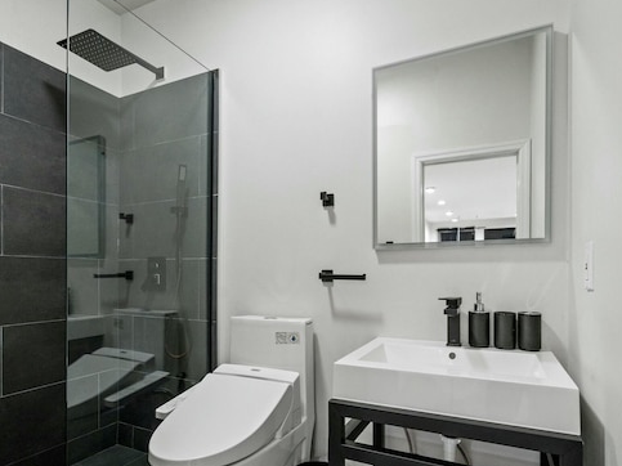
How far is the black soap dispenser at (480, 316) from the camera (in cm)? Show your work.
Opposite edges: (479, 291), (479, 348)
Real size ≈ 19.7 cm
Size in the image = 348 - 291 = 57 px
Focal length ≈ 380 px
Distance from the camera = focal length · real size / size in the image = 380 · 19.7 / 57 = 131.3 cm
